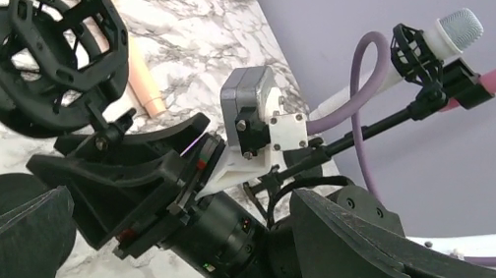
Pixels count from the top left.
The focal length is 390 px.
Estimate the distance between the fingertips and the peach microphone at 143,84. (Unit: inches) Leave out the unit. 16.2
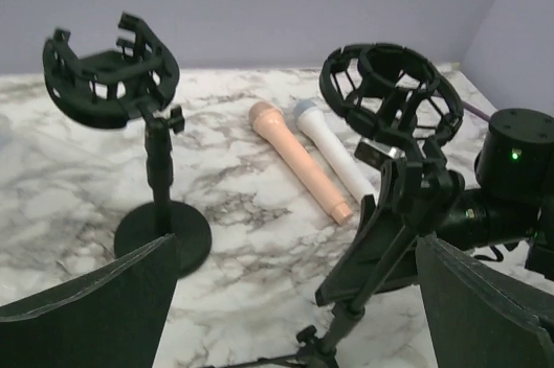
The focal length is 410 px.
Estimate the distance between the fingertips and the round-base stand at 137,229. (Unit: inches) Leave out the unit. 14.9
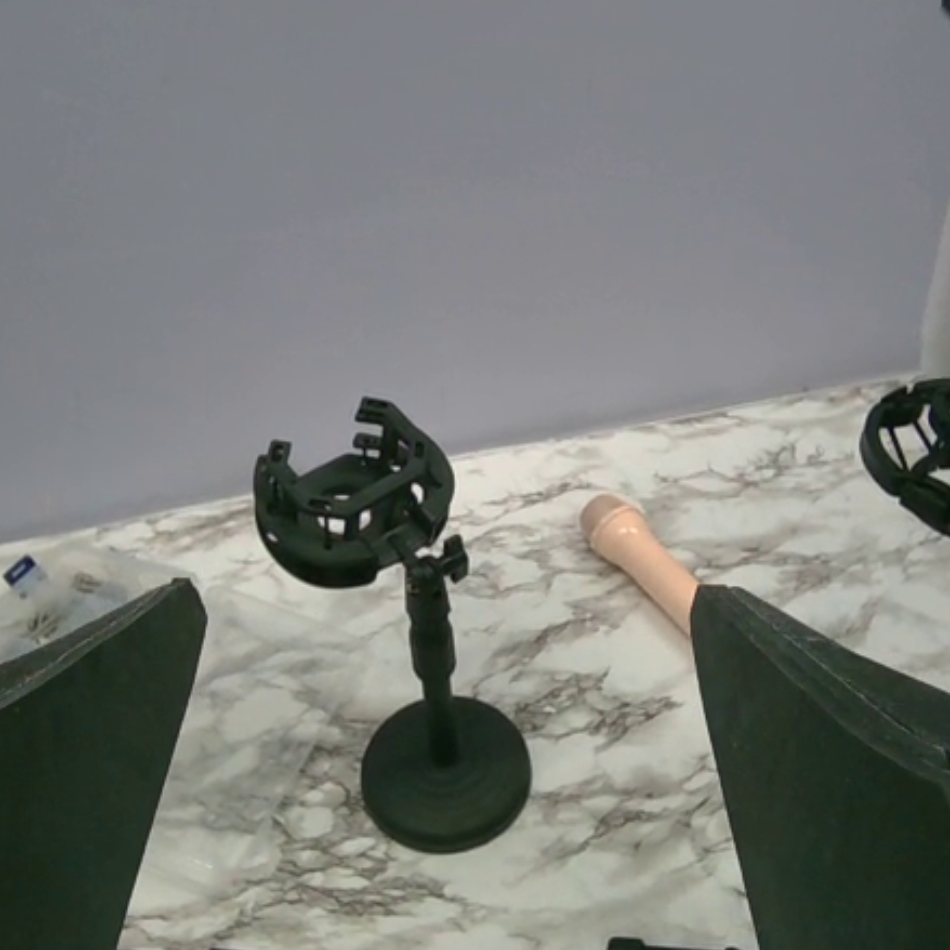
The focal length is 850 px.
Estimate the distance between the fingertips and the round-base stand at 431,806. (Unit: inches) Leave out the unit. 15.8
